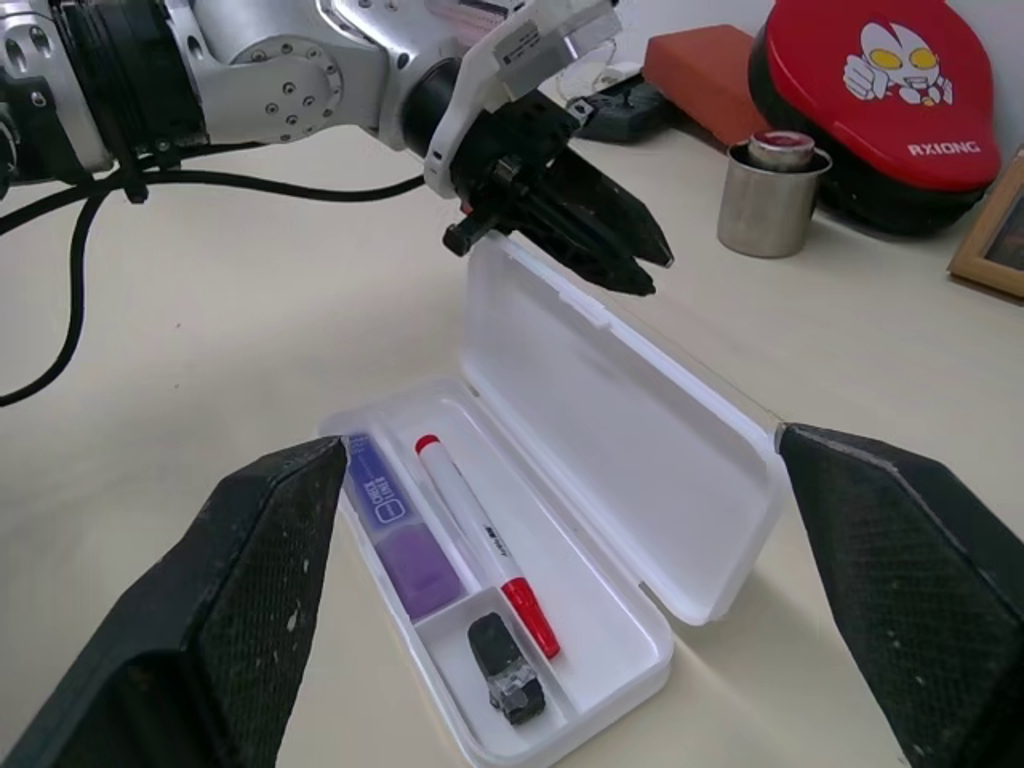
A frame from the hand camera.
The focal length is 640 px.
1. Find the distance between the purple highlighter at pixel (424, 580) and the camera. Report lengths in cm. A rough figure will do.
I'd say 27 centimeters.
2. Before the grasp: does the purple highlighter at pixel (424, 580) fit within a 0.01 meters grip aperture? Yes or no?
no
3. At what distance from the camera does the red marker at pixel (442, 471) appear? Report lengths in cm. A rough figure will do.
Maybe 33 centimeters.
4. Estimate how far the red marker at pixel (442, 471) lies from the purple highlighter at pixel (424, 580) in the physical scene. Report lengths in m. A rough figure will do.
About 0.07 meters, straight-line.
